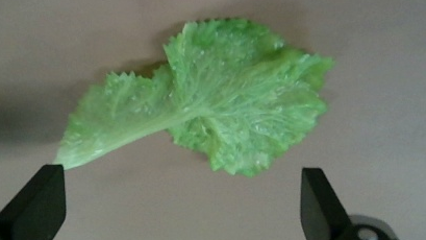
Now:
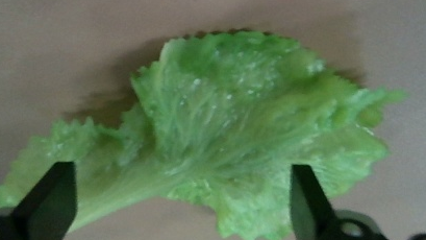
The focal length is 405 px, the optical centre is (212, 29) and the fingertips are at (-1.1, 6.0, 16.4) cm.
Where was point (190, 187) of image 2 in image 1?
[191, 135]
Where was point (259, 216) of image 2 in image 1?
[240, 153]
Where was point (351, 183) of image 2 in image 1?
[304, 132]
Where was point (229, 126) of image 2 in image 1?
[222, 83]
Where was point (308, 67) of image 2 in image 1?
[274, 44]
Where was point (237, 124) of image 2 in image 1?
[228, 81]
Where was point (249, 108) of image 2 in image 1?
[235, 71]
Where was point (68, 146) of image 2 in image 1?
[116, 91]
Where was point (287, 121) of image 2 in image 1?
[260, 76]
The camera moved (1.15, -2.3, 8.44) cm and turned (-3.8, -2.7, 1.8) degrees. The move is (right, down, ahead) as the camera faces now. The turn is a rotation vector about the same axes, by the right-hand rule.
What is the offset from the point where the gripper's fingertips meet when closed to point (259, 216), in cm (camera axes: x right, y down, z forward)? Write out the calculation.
In image 1: (240, 153)
Lens distortion: small
With the camera's turn undone = (240, 153) rotated by (3.8, 2.7, -1.8) degrees = (262, 123)
Parallax in y = 123 - 216 = -93 px
Pixels from centre = 123 - 29 = 94 px
Depth = (focal length * move down - pixels from centre * move ahead) / parallax = (405 * (-2.3) - 94 * 8.44) / (-93) = (-931.5 - 793.36) / (-93) = -1724.86 / (-93) = 18.5 cm
Right of the camera = (x - centre x) * depth / focal length = (259 - 212) * 18.5 / 405 = 2.1 cm
Down from the camera = (y - centre y) * depth / focal length = (216 - 29) * 18.5 / 405 = 8.5 cm
Offset = (right, down, depth) - fingertips = (2.1, 8.5, 18.5) - (-1.1, 6.0, 16.4) = (3.2, 2.5, 2.1) cm
Would closing now pinch that exact spot? no
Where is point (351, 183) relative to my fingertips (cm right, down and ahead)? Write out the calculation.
In image 1: (304, 132)
Lens distortion: small
With the camera's turn undone = (304, 132) rotated by (3.8, 2.7, -1.8) degrees = (326, 102)
Parallax in y = 102 - 183 = -81 px
Pixels from centre = 102 - 29 = 73 px
Depth = (focal length * move down - pixels from centre * move ahead) / parallax = (405 * (-2.3) - 73 * 8.44) / (-81) = (-931.5 - 616.12) / (-81) = -1547.62 / (-81) = 19.1 cm
Right of the camera = (x - centre x) * depth / focal length = (351 - 212) * 19.1 / 405 = 6.6 cm
Down from the camera = (y - centre y) * depth / focal length = (183 - 29) * 19.1 / 405 = 7.3 cm
Offset = (right, down, depth) - fingertips = (6.6, 7.3, 19.1) - (-1.1, 6.0, 16.4) = (7.7, 1.3, 2.7) cm
Would closing now pinch that exact spot? no
